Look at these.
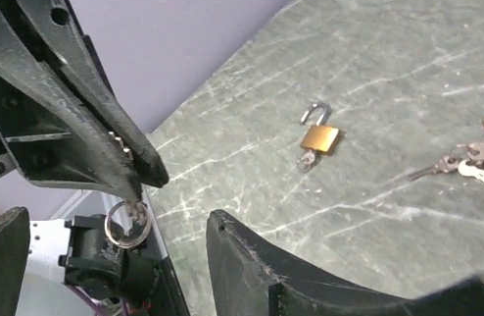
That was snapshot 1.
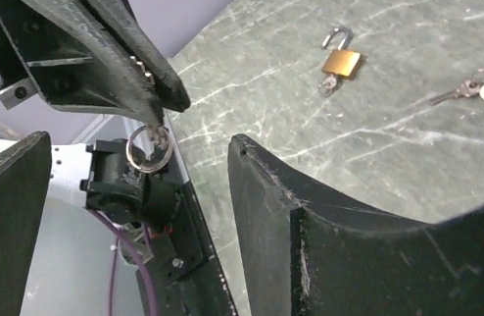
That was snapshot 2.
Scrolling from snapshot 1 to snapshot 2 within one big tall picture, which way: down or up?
Down.
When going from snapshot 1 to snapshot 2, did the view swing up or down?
Down.
